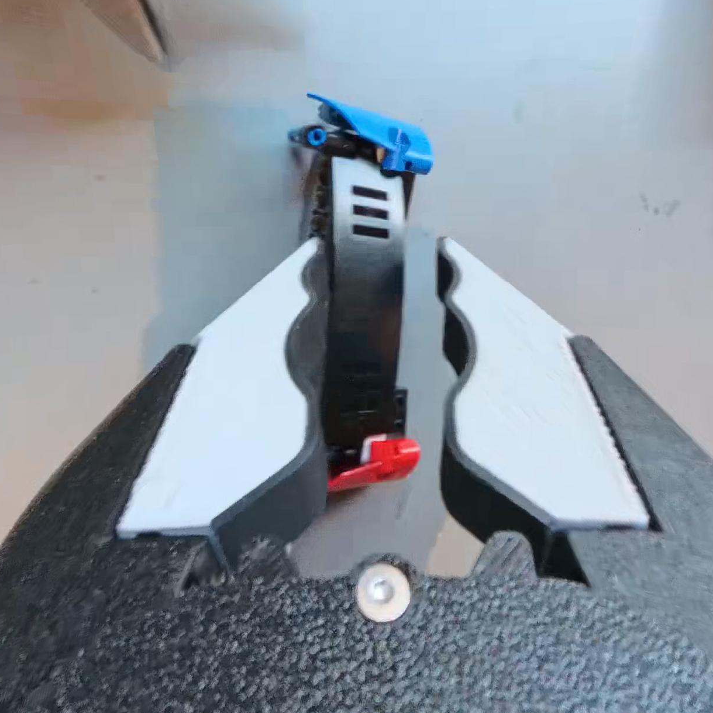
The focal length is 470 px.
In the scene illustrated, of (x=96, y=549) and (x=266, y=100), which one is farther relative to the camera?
(x=266, y=100)

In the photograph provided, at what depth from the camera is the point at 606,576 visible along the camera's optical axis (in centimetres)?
5.9

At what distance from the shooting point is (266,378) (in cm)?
8.8

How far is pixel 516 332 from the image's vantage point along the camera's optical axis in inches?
3.75

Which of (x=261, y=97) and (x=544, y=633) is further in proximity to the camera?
(x=261, y=97)

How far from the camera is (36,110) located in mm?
143

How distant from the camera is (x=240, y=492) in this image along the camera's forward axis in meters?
0.070

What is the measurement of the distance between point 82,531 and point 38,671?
0.050ft

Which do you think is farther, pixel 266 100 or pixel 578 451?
pixel 266 100

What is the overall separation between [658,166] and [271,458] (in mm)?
194

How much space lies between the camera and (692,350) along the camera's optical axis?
0.188 m

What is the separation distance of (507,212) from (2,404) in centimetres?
17.9

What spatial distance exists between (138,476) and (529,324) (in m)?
0.075

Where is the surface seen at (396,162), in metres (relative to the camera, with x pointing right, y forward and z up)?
(0.012, 0.130, 0.057)

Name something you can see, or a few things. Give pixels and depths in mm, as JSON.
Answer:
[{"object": "worktop", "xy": [554, 93], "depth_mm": 166}, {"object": "black lego panel", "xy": [363, 312], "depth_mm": 134}]

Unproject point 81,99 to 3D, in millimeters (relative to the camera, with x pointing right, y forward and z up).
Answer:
(-86, 145, 82)

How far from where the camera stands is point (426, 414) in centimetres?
17.5

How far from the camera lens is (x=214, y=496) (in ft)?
0.231
